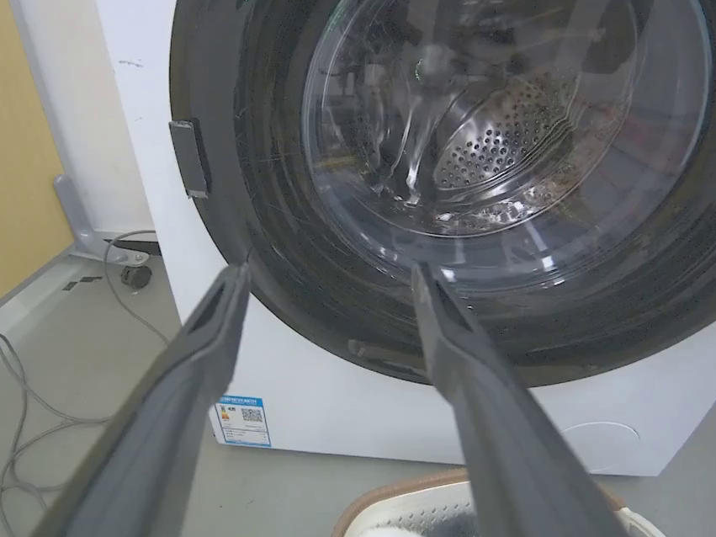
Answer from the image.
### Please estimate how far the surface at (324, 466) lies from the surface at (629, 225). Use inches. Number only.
19.0

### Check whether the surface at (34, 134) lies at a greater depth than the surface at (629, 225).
Yes

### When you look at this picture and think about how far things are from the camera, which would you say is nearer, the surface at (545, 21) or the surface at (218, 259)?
surface at (545, 21)

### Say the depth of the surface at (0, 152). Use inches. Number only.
29.4

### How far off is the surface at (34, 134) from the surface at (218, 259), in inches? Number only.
29.4

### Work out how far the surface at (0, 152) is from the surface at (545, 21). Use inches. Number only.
37.7

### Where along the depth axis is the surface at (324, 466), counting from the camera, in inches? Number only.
23.1

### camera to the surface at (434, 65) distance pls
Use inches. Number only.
13.0

